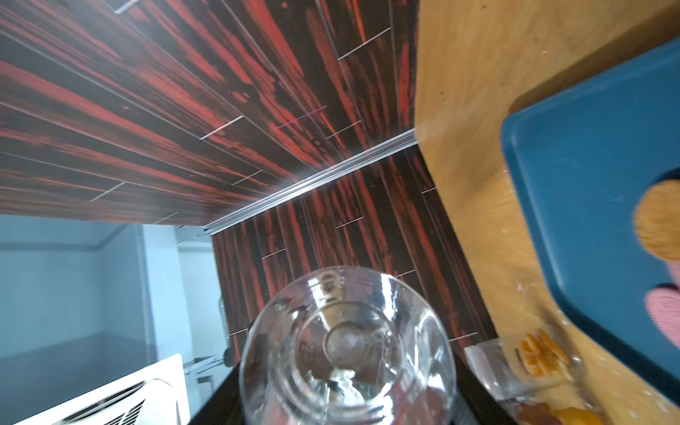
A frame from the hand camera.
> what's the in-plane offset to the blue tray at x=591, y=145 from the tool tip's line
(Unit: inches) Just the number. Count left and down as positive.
[-7.0, -2.0]
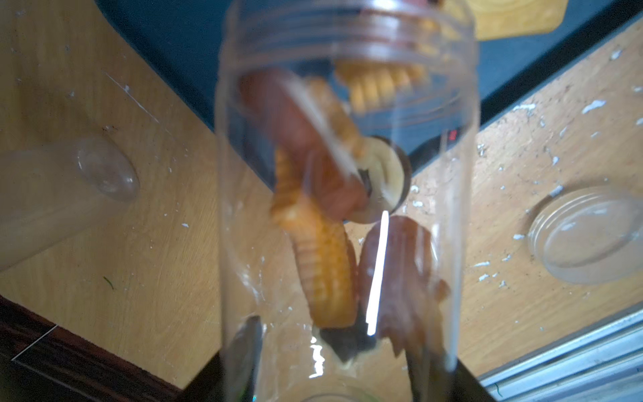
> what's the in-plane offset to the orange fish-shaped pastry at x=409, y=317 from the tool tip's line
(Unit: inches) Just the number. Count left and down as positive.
[-0.9, -1.2]
